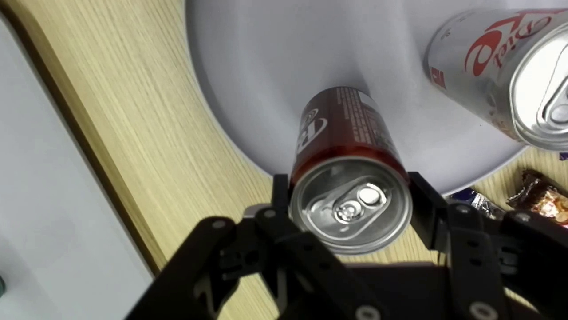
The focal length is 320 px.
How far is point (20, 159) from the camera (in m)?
0.312
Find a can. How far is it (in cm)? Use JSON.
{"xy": [352, 200], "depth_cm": 14.4}
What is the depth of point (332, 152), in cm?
14.4
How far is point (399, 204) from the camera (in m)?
0.142
